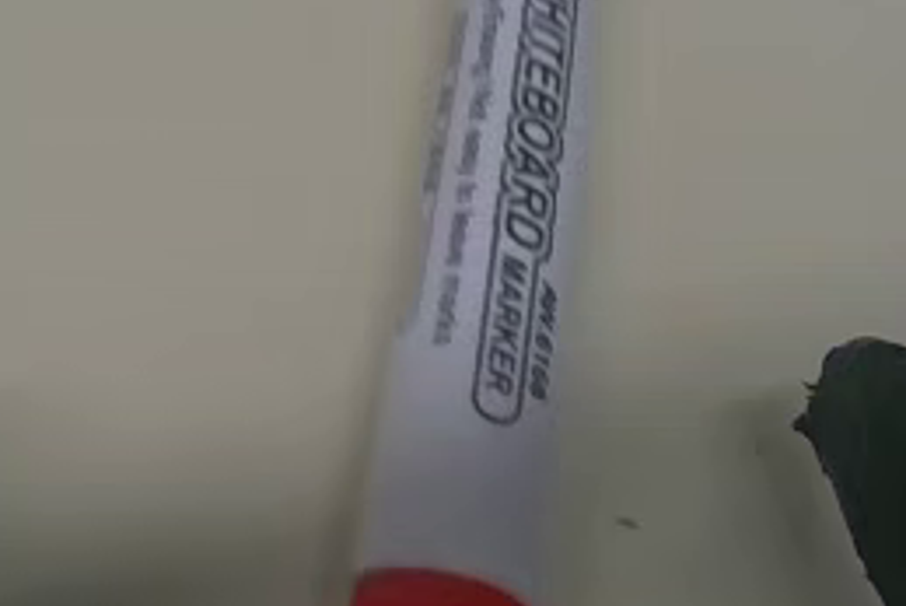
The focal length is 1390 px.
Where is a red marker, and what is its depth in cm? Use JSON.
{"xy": [494, 306], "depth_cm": 11.2}
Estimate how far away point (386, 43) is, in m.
0.144
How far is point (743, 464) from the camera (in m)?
0.115
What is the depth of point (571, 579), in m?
0.111
